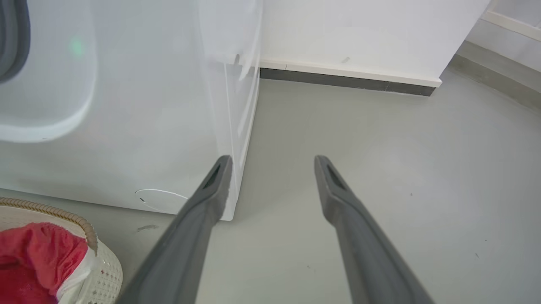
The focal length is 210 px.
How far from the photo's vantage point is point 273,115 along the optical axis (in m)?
0.704

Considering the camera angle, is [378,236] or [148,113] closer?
[378,236]

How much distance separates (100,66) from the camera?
171mm

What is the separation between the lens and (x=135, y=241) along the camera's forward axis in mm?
411

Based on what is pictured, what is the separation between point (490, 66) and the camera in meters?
0.892

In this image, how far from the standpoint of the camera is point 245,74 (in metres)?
0.379

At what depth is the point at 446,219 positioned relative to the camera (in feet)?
1.570

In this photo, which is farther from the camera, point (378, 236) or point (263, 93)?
point (263, 93)

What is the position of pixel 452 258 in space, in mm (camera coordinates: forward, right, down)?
(422, 390, 233)

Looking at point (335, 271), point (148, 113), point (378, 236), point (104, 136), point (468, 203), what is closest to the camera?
point (378, 236)

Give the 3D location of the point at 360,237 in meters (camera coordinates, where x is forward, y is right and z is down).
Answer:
(0.068, 0.030, 0.029)

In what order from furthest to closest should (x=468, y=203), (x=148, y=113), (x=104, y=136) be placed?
(x=468, y=203), (x=104, y=136), (x=148, y=113)

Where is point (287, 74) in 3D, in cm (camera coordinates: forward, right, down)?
(83.1, 7.1, -30.0)

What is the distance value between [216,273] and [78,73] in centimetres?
37.6

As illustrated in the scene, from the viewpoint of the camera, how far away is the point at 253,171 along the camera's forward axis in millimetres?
552

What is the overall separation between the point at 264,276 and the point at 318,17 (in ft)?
2.433

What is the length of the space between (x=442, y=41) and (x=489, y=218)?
56.0cm

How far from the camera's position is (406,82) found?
772 mm

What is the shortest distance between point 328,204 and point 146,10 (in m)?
0.167

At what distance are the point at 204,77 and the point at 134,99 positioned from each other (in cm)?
7.8

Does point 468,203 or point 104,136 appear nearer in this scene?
point 104,136

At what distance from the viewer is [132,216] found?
17.45 inches

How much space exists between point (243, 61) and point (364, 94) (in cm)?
62.2
